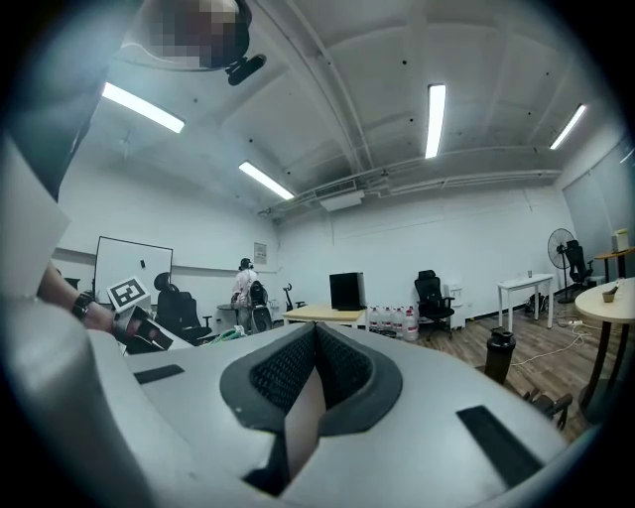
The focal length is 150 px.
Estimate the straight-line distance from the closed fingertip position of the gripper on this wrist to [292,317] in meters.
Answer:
1.887

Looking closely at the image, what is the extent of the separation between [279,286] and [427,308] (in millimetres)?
3617

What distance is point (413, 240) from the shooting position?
2767 millimetres

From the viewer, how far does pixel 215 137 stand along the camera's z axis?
182.7cm

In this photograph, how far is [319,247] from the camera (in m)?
3.803

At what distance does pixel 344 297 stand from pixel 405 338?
146.0 centimetres

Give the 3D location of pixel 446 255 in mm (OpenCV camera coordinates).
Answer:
(2523, 81, 2391)

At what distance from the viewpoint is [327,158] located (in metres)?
2.740

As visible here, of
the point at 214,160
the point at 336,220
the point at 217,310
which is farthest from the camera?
the point at 336,220

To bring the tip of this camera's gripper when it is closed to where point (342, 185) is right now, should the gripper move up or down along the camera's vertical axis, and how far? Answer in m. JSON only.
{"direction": "up", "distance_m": 1.398}

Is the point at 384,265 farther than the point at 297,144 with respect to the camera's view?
Yes

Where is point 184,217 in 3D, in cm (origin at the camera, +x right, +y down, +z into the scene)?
(-251.0, -63.3, 225.5)

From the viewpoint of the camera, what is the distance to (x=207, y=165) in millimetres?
2320

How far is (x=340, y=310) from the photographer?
1866 mm

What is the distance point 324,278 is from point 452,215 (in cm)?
315.5

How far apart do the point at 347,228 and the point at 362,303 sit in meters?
2.094

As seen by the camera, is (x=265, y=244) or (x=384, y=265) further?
(x=265, y=244)

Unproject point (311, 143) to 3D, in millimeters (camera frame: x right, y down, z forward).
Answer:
(-109, -1932, 2352)

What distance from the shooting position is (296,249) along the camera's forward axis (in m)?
4.142

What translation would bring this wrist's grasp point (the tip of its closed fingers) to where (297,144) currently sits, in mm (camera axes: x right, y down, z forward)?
(-350, -1963, 2236)

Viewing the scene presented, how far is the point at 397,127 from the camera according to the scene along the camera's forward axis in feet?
6.682

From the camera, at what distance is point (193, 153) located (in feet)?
6.414

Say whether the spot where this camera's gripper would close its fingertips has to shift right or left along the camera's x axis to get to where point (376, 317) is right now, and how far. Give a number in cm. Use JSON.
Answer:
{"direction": "right", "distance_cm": 118.5}

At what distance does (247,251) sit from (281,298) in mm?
1620

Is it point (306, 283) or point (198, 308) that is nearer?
point (198, 308)

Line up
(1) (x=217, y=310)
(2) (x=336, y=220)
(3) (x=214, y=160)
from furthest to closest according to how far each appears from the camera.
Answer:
(2) (x=336, y=220), (1) (x=217, y=310), (3) (x=214, y=160)

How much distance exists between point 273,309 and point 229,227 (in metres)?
2.442
